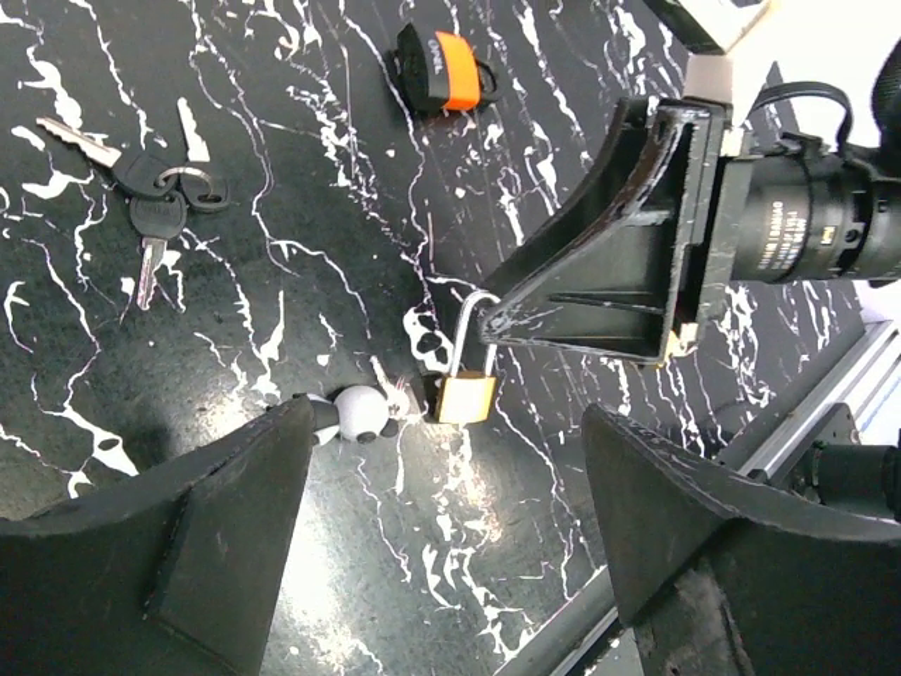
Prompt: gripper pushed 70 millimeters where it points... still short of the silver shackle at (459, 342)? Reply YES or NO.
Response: YES

